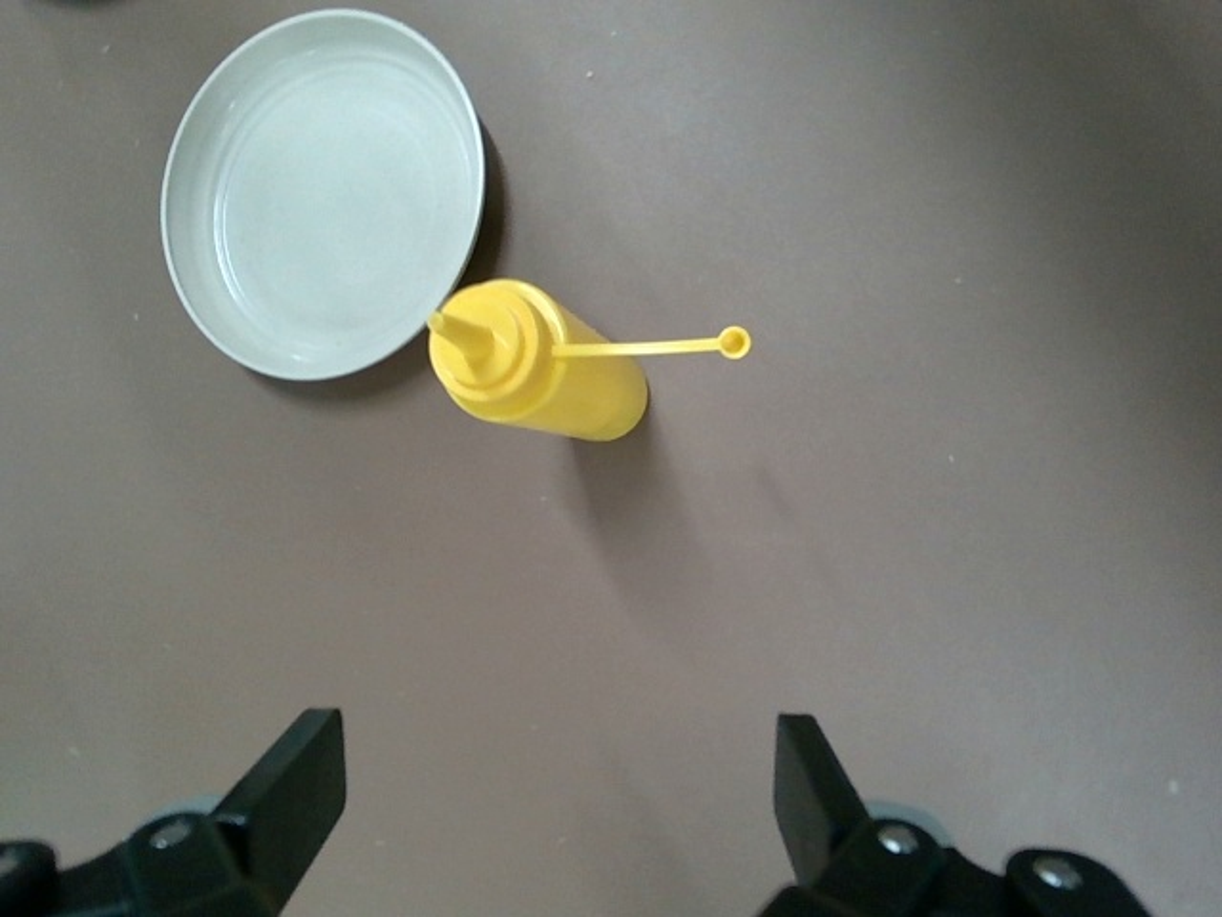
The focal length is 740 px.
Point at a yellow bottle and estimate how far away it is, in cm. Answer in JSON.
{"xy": [499, 329], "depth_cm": 23.1}
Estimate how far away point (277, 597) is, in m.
0.421
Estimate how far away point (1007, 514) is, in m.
0.332
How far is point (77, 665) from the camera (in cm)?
45.4
